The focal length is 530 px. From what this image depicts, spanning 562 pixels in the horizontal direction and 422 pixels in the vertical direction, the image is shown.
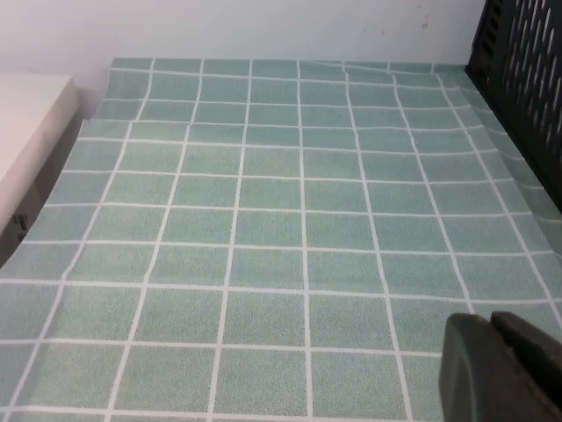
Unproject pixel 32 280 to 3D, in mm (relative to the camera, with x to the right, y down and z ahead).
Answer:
(-152, 39, 326)

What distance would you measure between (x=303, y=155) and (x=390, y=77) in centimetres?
17.2

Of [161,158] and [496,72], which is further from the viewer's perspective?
[496,72]

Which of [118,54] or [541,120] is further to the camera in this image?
[118,54]

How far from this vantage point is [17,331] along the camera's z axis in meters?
0.30

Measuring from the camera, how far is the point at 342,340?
0.30 meters

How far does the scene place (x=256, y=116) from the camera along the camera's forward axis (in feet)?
1.59

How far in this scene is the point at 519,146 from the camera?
45.7cm

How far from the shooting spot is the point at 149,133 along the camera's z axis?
0.46m

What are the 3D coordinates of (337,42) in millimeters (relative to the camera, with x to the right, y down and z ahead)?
(57, -181, 560)

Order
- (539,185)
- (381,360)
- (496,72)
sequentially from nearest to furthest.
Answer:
(381,360), (539,185), (496,72)

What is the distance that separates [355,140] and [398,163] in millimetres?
46

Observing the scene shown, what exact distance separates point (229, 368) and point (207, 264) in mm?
79

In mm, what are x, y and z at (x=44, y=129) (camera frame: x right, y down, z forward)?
(-207, -75, 467)

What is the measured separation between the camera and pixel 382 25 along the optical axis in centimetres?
55.0

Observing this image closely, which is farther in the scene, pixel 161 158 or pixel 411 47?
pixel 411 47

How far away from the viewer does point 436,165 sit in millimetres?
435

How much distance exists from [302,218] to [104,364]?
164 mm

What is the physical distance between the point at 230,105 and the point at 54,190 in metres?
0.18

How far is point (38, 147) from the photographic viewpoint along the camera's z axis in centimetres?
45.3

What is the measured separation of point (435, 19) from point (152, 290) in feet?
1.34

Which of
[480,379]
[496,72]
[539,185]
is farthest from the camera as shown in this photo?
[496,72]

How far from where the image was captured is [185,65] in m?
0.55
